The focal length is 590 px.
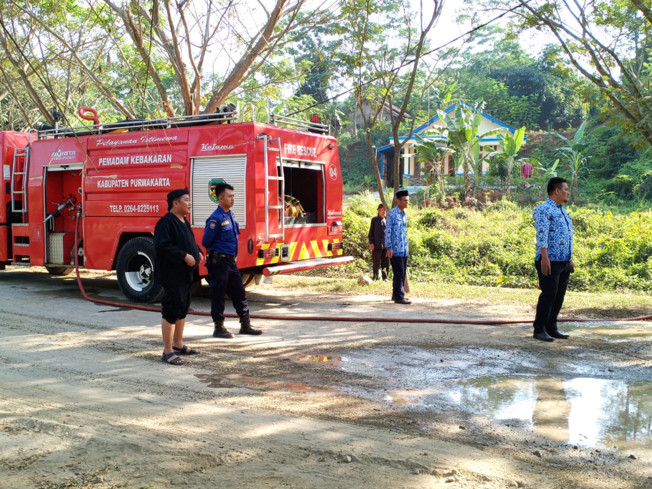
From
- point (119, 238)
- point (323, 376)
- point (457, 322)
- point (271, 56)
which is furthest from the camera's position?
point (271, 56)

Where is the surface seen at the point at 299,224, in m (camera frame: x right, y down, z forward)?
(-0.43, -0.32, 9.62)

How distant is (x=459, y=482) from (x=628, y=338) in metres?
4.61

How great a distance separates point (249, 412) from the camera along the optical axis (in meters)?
4.37

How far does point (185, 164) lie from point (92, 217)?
84.3 inches

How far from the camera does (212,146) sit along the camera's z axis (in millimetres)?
8820

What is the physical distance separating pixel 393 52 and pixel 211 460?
9304mm

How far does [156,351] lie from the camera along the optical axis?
20.9 ft

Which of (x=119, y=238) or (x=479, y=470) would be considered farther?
(x=119, y=238)

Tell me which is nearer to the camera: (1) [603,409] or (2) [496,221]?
(1) [603,409]

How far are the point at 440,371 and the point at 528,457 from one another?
6.59ft

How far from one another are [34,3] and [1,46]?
5.72ft

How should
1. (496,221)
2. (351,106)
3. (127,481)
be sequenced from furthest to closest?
(351,106) > (496,221) > (127,481)

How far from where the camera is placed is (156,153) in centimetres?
932

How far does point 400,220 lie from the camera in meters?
9.45

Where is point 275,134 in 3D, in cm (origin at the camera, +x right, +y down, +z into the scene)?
(-76, -166, 891)

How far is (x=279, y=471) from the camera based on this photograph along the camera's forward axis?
133 inches

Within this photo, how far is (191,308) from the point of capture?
909 centimetres

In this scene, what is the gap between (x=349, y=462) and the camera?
3.50m

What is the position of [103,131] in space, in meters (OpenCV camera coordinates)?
(-3.84, -1.95, 10.16)

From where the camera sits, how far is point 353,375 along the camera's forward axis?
5.47m

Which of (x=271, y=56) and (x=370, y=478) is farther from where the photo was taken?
(x=271, y=56)

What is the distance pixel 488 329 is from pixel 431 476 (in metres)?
4.42
